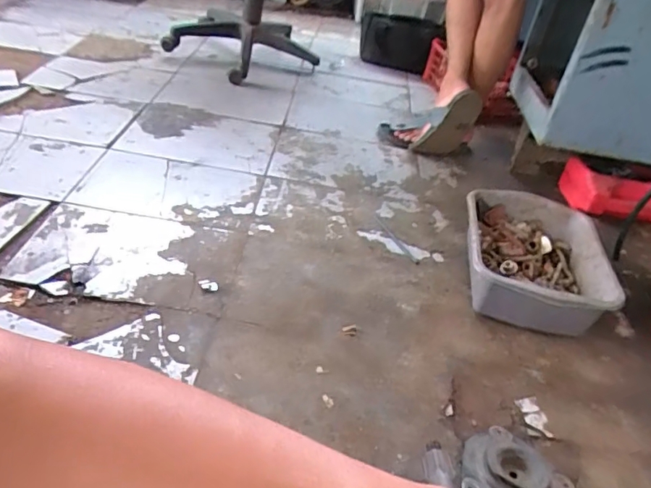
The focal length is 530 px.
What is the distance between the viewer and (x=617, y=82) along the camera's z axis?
1.027m

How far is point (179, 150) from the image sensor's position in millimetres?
1238

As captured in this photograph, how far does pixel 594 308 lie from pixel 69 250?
909 mm

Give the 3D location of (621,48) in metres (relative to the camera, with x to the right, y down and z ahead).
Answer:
(0.528, -0.350, 0.977)

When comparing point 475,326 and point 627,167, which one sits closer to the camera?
point 475,326

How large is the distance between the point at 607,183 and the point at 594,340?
40.1 centimetres

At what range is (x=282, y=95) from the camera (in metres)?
1.471

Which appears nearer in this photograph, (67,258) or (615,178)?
(67,258)

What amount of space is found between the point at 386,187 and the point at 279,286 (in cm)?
41.6

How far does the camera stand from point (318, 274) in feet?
3.329

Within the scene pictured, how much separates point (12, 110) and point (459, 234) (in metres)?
1.058

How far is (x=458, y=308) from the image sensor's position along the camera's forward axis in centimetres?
99.6

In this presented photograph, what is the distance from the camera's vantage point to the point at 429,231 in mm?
1164

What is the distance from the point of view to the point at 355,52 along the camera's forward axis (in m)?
1.774

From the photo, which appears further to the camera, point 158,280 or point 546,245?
point 546,245

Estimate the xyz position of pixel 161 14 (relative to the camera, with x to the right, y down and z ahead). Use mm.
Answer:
(-500, -699, 1594)

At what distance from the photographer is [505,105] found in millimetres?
1447

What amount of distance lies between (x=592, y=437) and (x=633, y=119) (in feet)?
2.116

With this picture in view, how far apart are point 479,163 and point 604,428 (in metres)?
0.679

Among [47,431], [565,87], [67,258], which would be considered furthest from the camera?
[565,87]

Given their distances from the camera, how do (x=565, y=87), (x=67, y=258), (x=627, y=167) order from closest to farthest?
(x=67, y=258)
(x=565, y=87)
(x=627, y=167)

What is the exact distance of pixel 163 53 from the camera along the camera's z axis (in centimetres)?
153.4

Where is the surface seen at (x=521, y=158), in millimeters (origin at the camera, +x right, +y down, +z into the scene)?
(474, -206, 1312)
